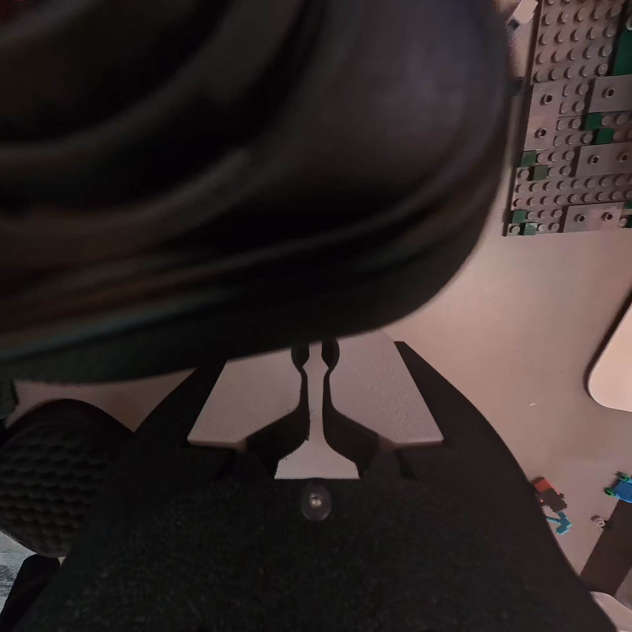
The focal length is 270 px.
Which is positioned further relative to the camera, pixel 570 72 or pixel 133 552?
pixel 570 72

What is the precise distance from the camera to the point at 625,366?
7.85 inches

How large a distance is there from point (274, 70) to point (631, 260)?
0.263 metres

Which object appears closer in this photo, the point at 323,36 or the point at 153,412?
the point at 323,36

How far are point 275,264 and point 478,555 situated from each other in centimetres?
5.6

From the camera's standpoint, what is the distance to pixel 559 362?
0.204 m

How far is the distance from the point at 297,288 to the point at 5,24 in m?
0.036

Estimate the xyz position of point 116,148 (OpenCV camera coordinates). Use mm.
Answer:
(-22, -19, 30)

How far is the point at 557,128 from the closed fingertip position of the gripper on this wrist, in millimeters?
171

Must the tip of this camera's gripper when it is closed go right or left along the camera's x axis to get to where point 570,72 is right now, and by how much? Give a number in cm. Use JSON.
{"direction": "right", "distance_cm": 13.8}

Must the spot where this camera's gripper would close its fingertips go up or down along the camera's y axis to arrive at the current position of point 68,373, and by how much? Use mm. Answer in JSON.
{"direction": "down", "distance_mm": 16}

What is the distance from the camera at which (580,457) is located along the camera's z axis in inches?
9.13

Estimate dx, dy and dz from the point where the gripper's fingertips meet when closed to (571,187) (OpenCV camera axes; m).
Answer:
(0.156, -0.070, 0.018)

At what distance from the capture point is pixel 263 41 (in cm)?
2.9

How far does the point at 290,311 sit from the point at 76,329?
0.026 m

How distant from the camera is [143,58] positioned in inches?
1.07

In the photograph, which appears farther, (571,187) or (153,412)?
(571,187)

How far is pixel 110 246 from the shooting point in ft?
0.107

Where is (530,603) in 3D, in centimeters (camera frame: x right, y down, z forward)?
(3.1, 4.2, 3.9)

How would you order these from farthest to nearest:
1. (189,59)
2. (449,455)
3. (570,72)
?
(570,72) → (449,455) → (189,59)

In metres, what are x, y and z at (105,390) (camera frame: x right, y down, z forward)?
(-0.178, 0.063, 0.224)

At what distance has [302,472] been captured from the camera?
24.7cm

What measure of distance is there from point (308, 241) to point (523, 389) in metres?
0.255

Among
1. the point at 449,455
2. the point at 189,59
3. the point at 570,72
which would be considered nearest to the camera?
the point at 189,59

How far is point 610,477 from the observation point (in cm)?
23.8

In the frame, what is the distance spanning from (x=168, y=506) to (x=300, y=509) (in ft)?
0.080

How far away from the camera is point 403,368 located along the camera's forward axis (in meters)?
0.084
